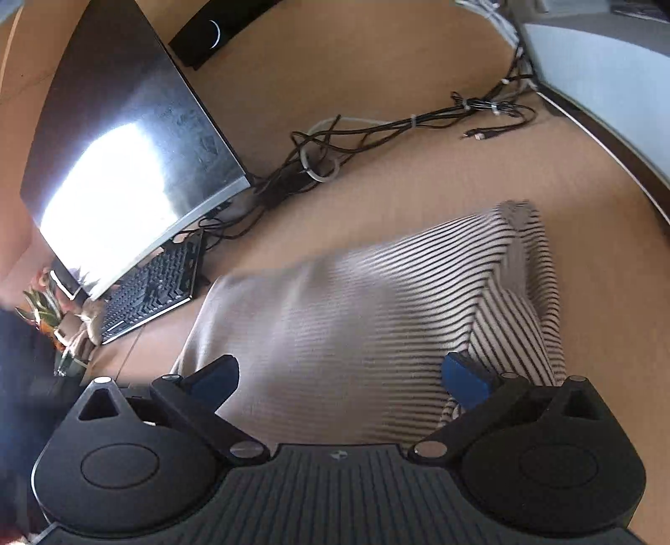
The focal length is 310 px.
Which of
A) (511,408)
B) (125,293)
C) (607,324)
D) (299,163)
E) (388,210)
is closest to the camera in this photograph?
(511,408)

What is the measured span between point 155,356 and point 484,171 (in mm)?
502

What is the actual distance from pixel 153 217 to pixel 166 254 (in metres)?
0.11

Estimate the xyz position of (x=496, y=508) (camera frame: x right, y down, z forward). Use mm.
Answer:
(26, 38, 38)

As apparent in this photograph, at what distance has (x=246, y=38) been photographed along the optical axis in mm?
364

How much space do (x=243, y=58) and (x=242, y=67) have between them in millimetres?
15

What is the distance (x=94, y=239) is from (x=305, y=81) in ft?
1.71

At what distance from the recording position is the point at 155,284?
51.0cm

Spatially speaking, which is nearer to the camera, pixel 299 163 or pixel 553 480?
pixel 553 480

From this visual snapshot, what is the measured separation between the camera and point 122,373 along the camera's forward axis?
454 mm

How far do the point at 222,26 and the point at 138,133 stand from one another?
0.21 metres

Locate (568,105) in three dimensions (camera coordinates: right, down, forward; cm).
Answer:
(23.7, -18.5, 22.8)

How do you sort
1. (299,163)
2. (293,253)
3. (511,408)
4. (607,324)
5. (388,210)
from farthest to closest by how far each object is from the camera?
1. (299,163)
2. (293,253)
3. (388,210)
4. (607,324)
5. (511,408)

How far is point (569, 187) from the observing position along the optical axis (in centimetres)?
20.5

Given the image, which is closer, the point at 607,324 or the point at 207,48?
the point at 607,324

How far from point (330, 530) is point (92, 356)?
0.91 m

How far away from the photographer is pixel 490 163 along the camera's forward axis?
0.934ft

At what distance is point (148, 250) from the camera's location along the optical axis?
0.49 meters

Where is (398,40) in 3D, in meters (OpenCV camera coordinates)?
(0.078, -0.338, 0.343)

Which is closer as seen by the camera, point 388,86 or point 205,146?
point 205,146

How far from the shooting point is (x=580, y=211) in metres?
0.18

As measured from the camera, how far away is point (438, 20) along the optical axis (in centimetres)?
30.6

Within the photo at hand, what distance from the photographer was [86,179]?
0.40 m
